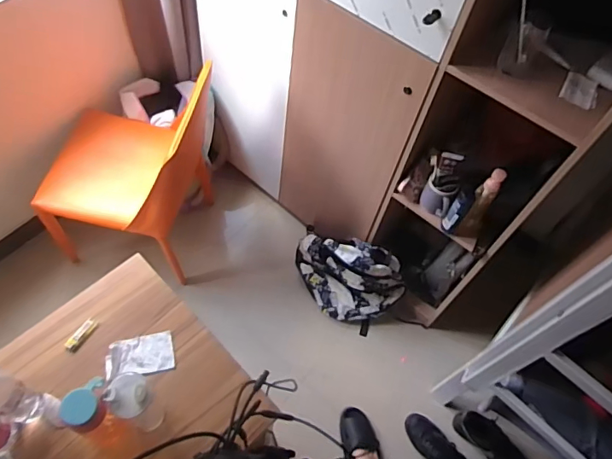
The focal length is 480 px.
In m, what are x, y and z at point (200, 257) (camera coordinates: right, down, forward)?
(-0.505, 0.132, 2.231)

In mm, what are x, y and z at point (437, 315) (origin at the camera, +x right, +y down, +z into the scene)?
(486, 319, 1816)

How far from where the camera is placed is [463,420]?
1687 millimetres

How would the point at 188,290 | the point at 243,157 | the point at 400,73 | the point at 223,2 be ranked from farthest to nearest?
the point at 243,157, the point at 188,290, the point at 223,2, the point at 400,73

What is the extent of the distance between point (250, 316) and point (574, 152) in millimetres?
1224

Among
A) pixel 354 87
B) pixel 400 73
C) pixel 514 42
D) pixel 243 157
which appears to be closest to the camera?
pixel 514 42

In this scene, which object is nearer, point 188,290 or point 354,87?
point 354,87

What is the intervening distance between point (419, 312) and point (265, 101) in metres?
1.026

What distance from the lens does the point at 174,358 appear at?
97.9 centimetres

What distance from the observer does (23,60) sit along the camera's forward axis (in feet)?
5.431

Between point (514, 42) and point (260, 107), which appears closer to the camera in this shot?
point (514, 42)

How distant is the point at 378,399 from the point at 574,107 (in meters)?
1.208

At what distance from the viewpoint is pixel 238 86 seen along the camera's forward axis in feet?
6.137

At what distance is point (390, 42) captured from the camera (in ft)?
3.819

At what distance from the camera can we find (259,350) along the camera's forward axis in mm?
1796

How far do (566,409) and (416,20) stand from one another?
41.93 inches

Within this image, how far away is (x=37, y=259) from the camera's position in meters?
1.941

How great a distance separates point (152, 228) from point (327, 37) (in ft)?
2.562

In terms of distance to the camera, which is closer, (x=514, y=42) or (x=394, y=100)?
(x=514, y=42)

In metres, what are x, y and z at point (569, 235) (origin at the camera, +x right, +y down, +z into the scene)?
(0.964, 0.023, 1.825)

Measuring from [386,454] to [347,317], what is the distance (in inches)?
19.46

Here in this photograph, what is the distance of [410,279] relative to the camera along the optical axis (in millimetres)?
1928

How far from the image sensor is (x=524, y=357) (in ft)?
3.683
